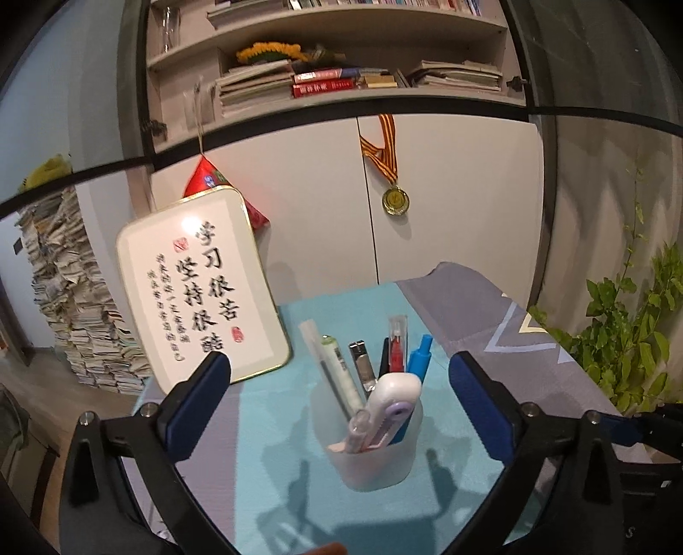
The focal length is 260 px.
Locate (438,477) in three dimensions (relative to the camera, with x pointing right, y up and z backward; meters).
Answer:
(0.080, -0.168, -0.162)

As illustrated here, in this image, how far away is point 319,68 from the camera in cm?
55.0

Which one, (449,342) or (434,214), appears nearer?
(449,342)

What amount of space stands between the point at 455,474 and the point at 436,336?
187 mm

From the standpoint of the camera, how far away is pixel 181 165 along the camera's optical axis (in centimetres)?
47.5

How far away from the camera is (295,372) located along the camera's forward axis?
0.30 metres

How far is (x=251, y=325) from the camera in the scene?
0.990 ft

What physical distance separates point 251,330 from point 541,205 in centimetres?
81.2

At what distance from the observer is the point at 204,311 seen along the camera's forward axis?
285 millimetres

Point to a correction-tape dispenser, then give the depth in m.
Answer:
(395, 395), 0.111 m

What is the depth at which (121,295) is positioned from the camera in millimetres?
539

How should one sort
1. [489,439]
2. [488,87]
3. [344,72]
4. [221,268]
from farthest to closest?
[488,87] → [344,72] → [221,268] → [489,439]

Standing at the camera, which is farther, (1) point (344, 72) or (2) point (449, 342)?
(1) point (344, 72)

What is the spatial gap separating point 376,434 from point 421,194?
546 mm

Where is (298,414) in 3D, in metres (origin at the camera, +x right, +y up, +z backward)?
(-0.047, -0.143, -0.247)

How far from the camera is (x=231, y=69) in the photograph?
0.47 m

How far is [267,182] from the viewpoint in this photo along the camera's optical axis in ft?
1.71

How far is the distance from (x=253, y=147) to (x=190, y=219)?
0.938ft
